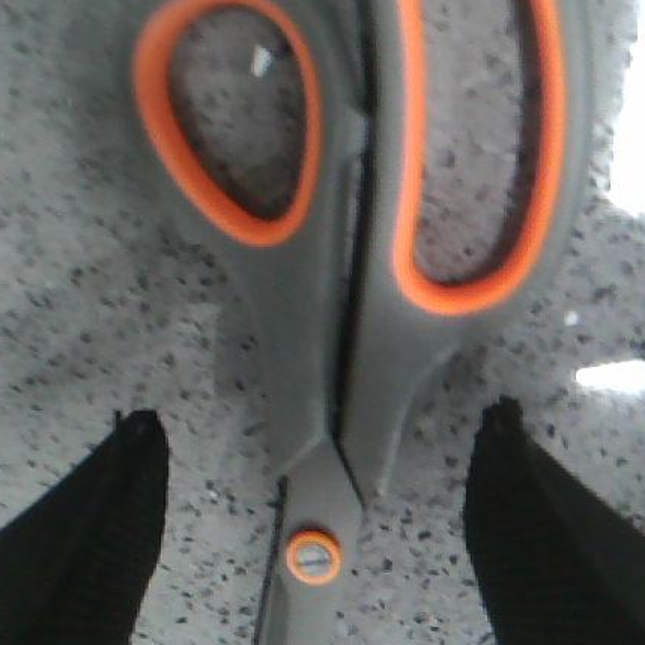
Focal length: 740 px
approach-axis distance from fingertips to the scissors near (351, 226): 25 millimeters
